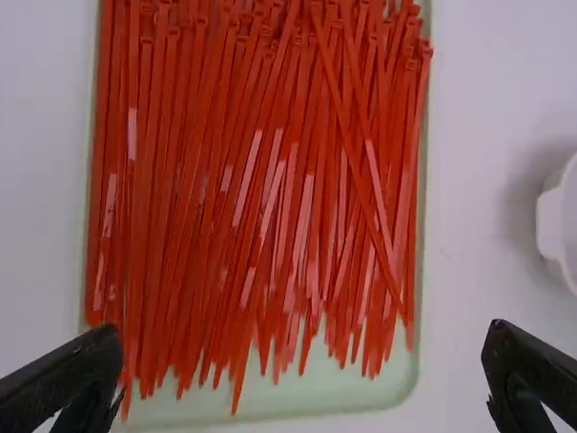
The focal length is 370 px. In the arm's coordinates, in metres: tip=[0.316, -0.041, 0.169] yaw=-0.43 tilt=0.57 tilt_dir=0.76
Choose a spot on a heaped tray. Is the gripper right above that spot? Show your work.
Heaped tray: at (328, 389)
Spot straight below the gripper: (243, 271)
Error right in the picture: about 0.071 m
Error up in the picture: about -0.100 m
Picture right, in the arm's axes = (cos(yaw), sin(yaw)) = (cos(-0.43), sin(-0.43)) = (0.909, -0.417)
Picture up, in the arm's axes = (-sin(yaw), cos(yaw)) = (0.417, 0.909)
Move = error right * picture right + error up * picture up = 0.071 * (0.909, -0.417) + (-0.100) * (0.417, 0.909) = (0.023, -0.121) m
New position = tip + move = (0.316, -0.041) + (0.023, -0.121) = (0.339, -0.162) m
Distance to move = sqrt(0.023^2 + (-0.121)^2) = 0.123 m
Lined up (within 0.02 m)? 0.123 >= 0.02, so no
